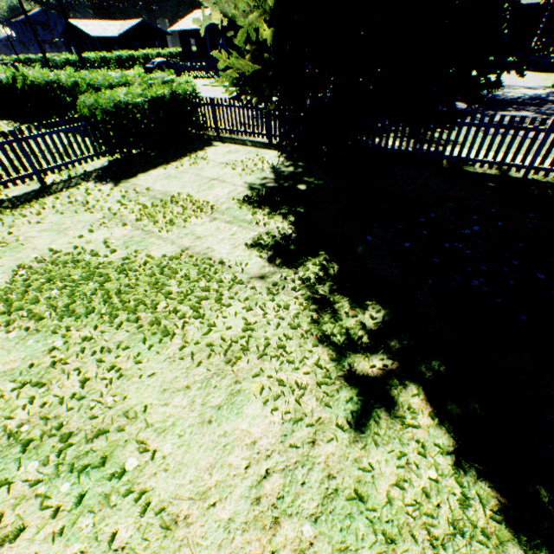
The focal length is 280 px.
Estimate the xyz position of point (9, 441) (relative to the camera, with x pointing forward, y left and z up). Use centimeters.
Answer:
(264, 255, -156)

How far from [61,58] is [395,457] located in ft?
185

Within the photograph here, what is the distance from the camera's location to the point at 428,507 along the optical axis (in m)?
2.15

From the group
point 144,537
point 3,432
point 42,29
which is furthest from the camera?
point 42,29

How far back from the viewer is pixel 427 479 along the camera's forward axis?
2295 millimetres

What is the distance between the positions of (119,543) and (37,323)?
292 cm

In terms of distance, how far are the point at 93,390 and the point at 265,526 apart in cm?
220

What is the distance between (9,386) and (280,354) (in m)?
2.97

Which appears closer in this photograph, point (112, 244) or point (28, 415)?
point (28, 415)

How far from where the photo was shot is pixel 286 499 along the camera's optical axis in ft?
7.31

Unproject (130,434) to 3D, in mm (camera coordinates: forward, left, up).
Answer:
(2643, 1400, -1507)

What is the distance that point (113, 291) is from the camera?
415 cm

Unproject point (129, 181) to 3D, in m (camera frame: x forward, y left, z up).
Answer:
(7.67, 4.09, 2.65)

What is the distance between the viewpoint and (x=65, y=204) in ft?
21.7

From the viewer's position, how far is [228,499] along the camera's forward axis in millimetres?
2242

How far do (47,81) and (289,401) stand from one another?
18.0 metres

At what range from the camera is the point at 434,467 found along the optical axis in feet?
7.69

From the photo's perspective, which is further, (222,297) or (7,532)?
(222,297)

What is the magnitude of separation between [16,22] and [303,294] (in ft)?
363

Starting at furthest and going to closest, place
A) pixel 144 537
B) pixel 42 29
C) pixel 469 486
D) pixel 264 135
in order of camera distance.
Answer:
pixel 42 29 > pixel 264 135 > pixel 469 486 > pixel 144 537

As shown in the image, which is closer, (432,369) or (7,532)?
(7,532)

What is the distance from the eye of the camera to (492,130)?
1029 cm

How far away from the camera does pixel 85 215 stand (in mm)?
6199
